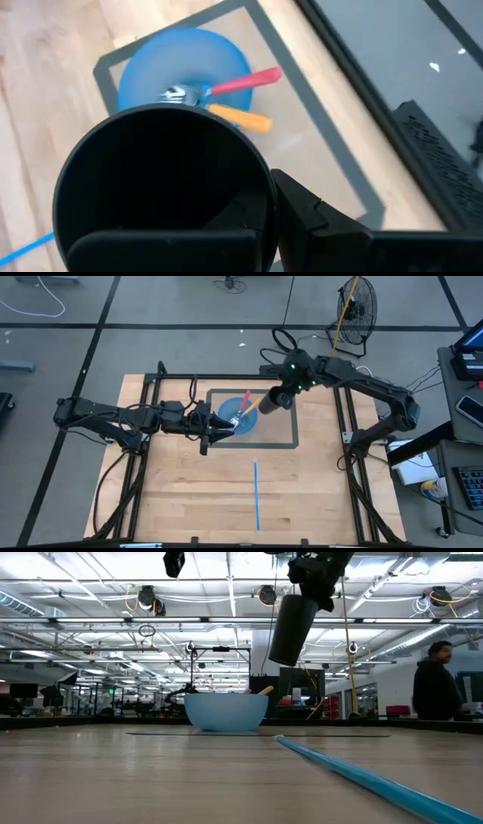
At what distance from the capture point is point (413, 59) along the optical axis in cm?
124.8

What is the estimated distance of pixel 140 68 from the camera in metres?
0.328

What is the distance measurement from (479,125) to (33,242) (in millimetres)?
1656

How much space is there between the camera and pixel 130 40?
40.2cm

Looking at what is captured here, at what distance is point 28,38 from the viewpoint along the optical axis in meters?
0.413

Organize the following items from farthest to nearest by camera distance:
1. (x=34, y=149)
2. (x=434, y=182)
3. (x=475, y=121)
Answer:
(x=475, y=121)
(x=34, y=149)
(x=434, y=182)

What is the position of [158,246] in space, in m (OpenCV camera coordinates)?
(-0.012, 0.016, 0.035)

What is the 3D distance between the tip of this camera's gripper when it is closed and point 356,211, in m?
0.268

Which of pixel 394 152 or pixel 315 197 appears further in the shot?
pixel 394 152

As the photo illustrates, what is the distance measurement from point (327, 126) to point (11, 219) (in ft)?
1.549

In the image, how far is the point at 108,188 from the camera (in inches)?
3.99

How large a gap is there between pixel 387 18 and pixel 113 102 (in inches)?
58.47

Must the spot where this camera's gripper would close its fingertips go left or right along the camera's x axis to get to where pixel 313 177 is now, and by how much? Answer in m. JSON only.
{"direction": "right", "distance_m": 0.087}

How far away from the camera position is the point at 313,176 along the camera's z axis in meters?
0.336

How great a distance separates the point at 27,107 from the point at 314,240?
0.492m

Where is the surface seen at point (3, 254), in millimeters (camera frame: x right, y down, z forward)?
(-329, 161, 333)

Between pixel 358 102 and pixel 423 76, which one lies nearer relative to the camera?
pixel 358 102

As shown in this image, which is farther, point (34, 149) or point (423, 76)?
point (423, 76)

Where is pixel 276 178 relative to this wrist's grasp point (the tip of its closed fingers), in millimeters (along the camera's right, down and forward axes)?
(2, -3, -17)

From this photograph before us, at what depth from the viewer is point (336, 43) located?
363mm

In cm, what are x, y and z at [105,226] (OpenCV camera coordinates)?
(-5.6, 3.6, 9.8)

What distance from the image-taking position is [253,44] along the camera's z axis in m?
0.389

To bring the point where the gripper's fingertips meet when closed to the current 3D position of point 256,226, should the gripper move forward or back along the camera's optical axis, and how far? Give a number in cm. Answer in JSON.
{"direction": "back", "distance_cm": 5.0}

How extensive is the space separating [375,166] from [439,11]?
149.2 centimetres

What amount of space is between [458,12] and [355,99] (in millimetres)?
1495

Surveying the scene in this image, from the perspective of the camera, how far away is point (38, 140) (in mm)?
370

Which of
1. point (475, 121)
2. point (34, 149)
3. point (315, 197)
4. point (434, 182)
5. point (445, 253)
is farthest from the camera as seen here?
point (475, 121)
